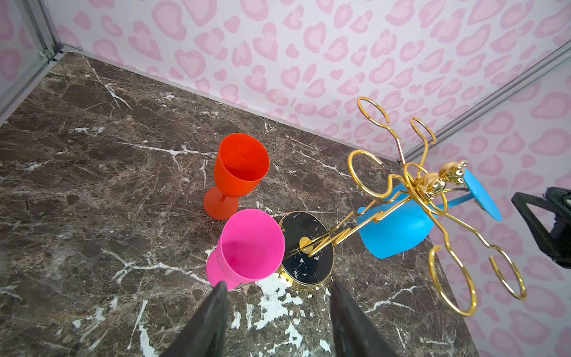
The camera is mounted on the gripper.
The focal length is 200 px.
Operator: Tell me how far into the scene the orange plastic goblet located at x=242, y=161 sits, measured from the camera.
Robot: It's about 36.7 cm away.
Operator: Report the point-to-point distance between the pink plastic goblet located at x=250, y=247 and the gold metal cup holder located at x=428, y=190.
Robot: roughly 25.7 cm
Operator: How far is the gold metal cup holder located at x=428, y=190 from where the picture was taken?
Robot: I'd estimate 23.0 cm.
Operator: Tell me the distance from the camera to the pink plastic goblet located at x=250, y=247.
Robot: 32.7 cm, roughly.
